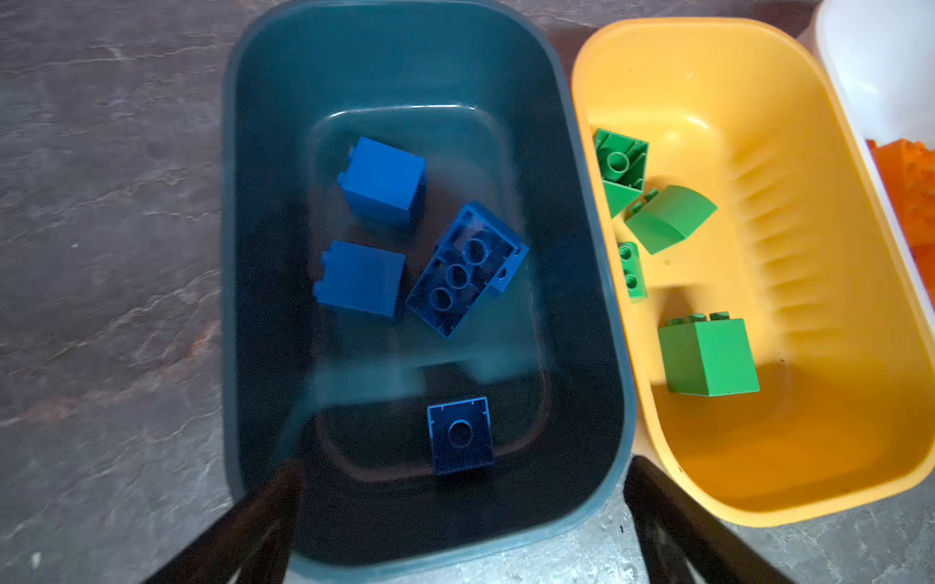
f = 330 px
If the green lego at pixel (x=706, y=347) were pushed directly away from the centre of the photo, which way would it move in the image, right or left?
Right
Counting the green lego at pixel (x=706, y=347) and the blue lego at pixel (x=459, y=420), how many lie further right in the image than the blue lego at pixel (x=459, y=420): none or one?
One
